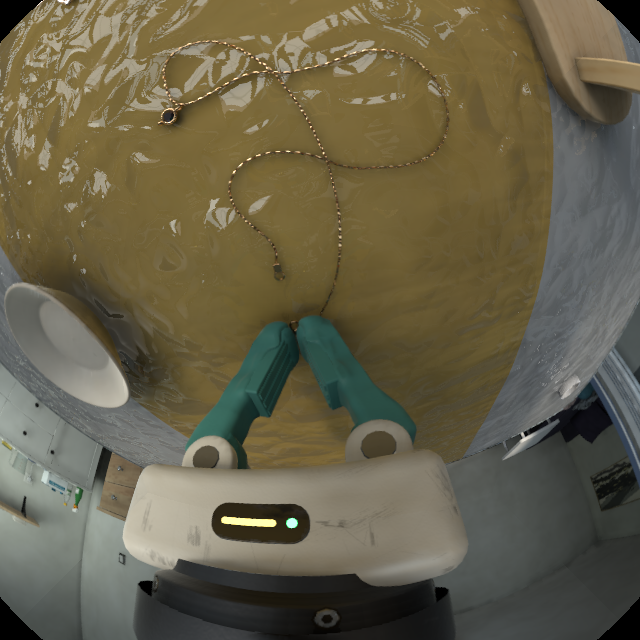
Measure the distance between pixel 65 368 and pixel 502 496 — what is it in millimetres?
4437

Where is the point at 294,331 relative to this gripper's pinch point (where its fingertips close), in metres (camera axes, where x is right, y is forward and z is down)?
(-0.001, -0.005, -0.003)

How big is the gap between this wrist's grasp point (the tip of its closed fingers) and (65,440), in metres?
2.25

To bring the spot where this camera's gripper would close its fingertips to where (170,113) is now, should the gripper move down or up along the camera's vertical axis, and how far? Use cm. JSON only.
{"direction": "up", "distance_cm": 7.7}

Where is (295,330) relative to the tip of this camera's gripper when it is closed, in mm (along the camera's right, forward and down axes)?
(-1, -5, -3)

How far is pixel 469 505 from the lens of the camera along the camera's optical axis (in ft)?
8.32

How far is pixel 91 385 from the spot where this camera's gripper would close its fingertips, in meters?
0.16

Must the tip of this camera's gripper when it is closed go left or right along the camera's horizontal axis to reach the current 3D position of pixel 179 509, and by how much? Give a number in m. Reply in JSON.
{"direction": "left", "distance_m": 0.019}

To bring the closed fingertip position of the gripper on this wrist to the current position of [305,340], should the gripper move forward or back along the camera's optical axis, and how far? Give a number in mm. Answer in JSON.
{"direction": "back", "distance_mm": 17}

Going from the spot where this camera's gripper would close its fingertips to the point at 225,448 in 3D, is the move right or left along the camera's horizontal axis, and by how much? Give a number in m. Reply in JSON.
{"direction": "left", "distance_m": 0.018}

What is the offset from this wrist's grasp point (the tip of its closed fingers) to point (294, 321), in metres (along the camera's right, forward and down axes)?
(-0.001, -0.007, -0.007)

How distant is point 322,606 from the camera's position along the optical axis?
1.8cm

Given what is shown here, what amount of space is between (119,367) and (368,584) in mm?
137

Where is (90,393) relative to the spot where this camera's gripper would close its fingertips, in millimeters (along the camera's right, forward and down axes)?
(-159, 6, 46)

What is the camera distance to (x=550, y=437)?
8.543 ft

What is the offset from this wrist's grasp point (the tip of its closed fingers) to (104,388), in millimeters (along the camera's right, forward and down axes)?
(-141, 7, 40)

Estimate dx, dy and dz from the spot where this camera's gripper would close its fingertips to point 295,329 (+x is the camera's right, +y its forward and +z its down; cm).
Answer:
(-0.1, -0.5, -0.4)

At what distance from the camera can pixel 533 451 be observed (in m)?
2.62

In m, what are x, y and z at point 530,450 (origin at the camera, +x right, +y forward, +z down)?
(3.297, 2.655, 2.044)
